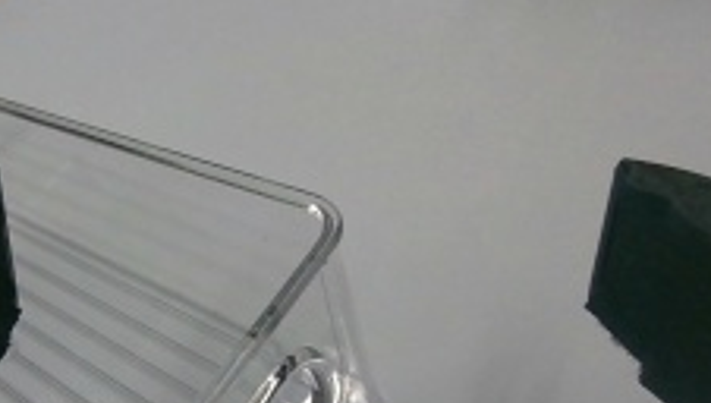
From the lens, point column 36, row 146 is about 30.8 cm away.
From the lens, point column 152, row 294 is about 22.8 cm away.
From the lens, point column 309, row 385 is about 14.2 cm away.
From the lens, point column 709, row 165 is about 22.7 cm away.
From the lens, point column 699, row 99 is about 24.8 cm away.
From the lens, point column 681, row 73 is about 25.9 cm away.
